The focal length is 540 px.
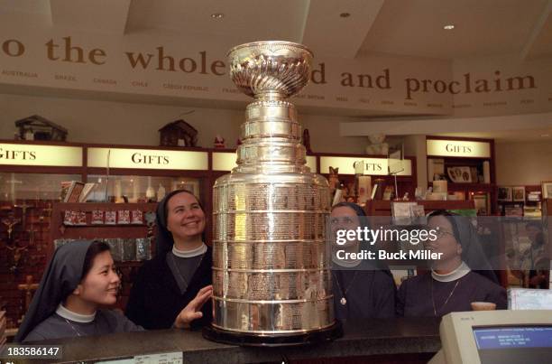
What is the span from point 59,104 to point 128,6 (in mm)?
1549

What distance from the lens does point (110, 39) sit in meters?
5.89

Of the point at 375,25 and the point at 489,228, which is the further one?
the point at 375,25

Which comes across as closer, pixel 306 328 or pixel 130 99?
pixel 306 328

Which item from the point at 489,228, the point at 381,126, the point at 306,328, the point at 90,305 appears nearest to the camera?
the point at 306,328

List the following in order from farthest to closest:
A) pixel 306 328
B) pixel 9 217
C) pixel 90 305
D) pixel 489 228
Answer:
1. pixel 9 217
2. pixel 489 228
3. pixel 90 305
4. pixel 306 328

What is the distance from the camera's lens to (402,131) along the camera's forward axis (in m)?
7.20

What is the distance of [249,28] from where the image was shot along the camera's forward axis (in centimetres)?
623

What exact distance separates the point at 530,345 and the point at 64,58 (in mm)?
5714

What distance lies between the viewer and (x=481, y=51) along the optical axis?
728cm

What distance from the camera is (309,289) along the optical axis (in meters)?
1.02

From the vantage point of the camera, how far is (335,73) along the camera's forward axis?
22.4 feet

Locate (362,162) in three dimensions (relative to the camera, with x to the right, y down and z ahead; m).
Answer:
(1.07, -0.25, 6.64)

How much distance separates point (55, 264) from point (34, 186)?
4.48 m

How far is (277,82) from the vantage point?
109cm

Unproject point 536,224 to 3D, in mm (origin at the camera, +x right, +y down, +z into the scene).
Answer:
(2090, 340, 4305)

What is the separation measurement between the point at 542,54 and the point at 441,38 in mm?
1524

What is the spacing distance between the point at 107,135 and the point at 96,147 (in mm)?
398

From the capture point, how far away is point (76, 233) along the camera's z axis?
3.83 metres

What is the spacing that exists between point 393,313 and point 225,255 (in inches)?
49.4

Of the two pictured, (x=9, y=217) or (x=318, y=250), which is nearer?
(x=318, y=250)

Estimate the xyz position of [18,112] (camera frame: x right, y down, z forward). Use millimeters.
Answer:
(-2855, -770, 5941)

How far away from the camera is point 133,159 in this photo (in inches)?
241
